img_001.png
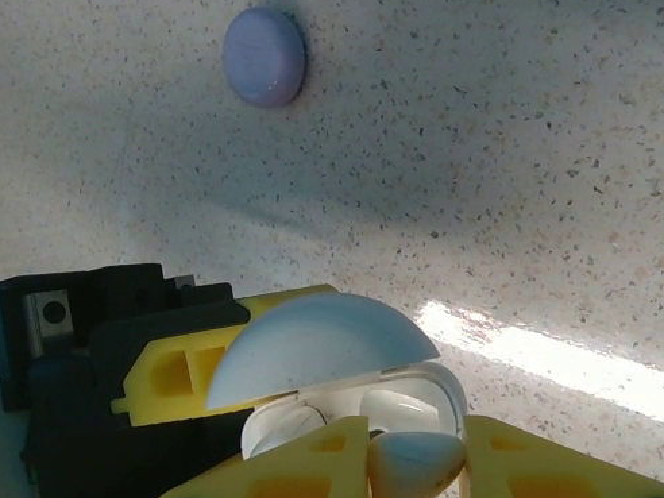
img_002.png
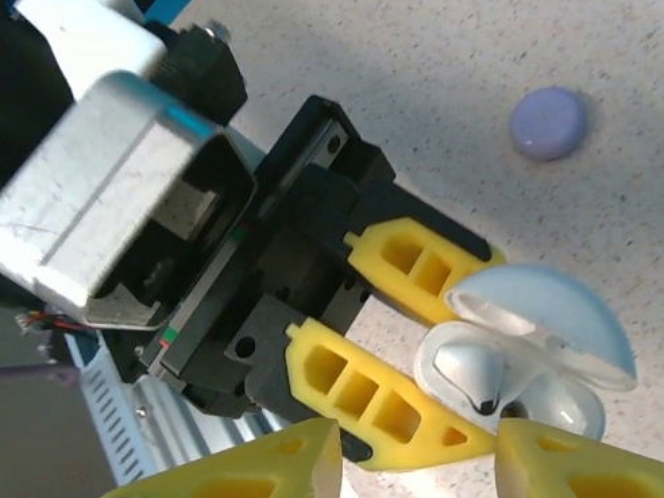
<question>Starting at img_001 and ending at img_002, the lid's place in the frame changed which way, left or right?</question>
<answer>right</answer>
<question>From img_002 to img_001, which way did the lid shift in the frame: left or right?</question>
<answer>left</answer>
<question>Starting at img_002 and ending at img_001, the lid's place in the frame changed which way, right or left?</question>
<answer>left</answer>
